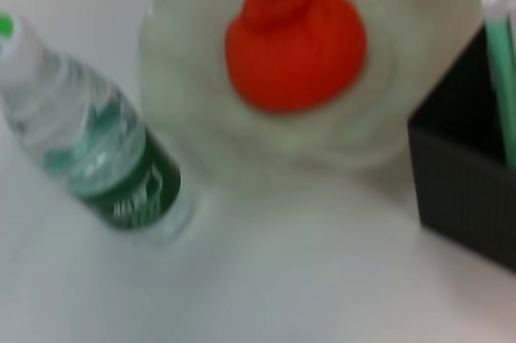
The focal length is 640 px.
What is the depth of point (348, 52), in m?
0.379
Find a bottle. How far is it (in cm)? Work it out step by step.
Pixel: (68, 116)
Edges: (40, 166), (118, 88)
Apparent size = sqrt((118 - 40)**2 + (166 - 88)**2) = 110 px
True size ~ 5.5 cm
Depth = focal length * true size / apparent size = 640 * 5.5 / 110 = 32.0 cm
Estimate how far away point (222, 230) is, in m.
0.393
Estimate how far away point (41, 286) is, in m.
0.422
